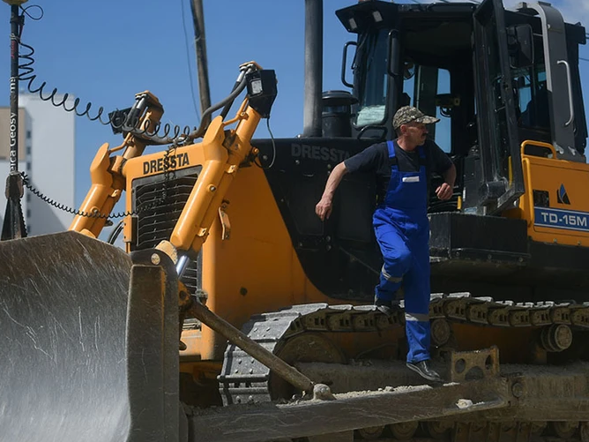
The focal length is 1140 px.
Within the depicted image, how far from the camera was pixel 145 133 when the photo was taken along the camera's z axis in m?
9.00

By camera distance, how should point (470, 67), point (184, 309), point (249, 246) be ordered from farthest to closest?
point (470, 67) → point (249, 246) → point (184, 309)

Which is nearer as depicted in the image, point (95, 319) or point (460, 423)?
point (95, 319)

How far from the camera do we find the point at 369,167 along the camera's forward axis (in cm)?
785

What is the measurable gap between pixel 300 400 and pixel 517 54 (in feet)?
10.7

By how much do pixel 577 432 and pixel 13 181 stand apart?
4.73m

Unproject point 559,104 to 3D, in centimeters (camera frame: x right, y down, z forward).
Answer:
(209, -92, 909)

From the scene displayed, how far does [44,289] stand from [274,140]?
2.17m

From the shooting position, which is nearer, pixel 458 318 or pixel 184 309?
pixel 184 309

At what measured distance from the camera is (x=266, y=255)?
811cm

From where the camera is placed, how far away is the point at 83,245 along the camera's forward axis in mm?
6640

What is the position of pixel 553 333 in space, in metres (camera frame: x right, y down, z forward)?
(1.99, 0.86, 8.85)

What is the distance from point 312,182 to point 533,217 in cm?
176

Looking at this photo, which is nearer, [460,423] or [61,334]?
[61,334]

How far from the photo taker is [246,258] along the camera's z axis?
26.3ft

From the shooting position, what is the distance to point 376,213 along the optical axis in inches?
308

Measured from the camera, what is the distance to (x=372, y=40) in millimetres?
9379

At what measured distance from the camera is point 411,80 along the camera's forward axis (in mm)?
9469

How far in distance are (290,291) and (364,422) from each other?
4.36 feet

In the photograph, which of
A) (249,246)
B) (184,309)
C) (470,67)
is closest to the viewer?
(184,309)

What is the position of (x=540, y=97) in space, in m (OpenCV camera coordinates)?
(1.97, -0.98, 9.20)

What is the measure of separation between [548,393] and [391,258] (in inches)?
73.7

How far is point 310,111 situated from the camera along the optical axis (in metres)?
8.23
